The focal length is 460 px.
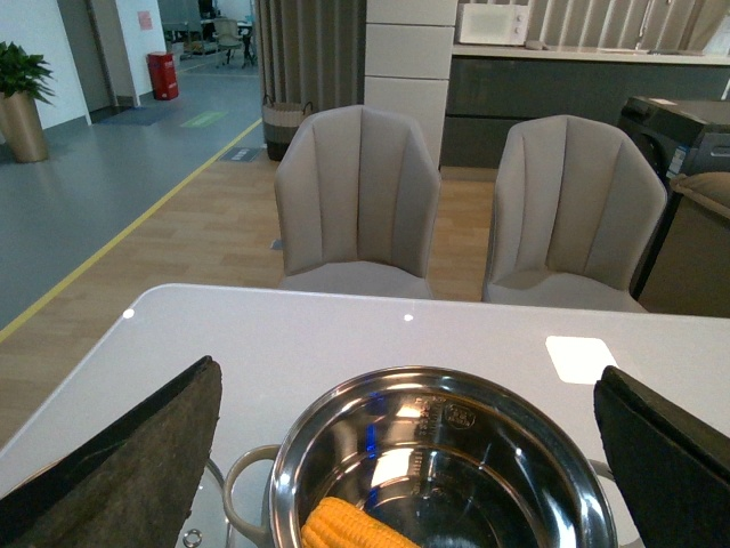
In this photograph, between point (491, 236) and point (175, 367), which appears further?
point (491, 236)

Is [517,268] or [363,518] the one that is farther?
[517,268]

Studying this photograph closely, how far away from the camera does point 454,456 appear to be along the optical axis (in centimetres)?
42.5

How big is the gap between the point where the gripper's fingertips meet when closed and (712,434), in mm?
56

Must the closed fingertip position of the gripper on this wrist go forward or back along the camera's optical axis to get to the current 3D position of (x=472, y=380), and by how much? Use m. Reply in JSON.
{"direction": "forward", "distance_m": 0.313}

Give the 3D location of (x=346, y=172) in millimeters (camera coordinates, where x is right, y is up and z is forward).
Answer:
(-53, 318, 1356)

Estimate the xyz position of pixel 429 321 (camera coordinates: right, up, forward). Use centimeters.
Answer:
(10.6, -6.7, 74.0)

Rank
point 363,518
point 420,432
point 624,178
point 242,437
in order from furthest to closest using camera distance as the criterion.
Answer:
point 624,178
point 242,437
point 420,432
point 363,518

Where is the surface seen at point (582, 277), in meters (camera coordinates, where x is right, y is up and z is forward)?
(0.672, 0.006, 1.394)

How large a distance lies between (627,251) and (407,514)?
1130mm

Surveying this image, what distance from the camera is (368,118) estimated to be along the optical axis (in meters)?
1.288

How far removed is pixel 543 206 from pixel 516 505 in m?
1.053

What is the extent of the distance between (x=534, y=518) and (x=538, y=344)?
36.8cm

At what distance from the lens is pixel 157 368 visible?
0.630 m

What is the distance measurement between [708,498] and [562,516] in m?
0.325

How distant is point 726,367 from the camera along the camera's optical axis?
2.193 ft

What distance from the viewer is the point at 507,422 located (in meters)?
0.395

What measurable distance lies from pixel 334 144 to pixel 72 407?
3.206 ft

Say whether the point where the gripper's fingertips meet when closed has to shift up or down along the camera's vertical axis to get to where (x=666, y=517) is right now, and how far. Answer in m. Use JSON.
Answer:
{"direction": "down", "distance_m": 0.020}

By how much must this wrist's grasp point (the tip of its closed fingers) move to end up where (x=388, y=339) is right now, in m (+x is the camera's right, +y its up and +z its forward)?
(0.029, -0.070, 0.597)

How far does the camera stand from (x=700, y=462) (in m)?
0.072

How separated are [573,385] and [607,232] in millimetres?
813

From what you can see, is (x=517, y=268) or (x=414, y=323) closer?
(x=414, y=323)

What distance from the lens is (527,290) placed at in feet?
4.386

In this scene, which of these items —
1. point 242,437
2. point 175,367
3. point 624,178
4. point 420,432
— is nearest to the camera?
point 420,432

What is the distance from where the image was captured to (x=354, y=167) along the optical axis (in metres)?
1.353

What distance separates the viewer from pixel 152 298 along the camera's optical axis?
76.9 centimetres
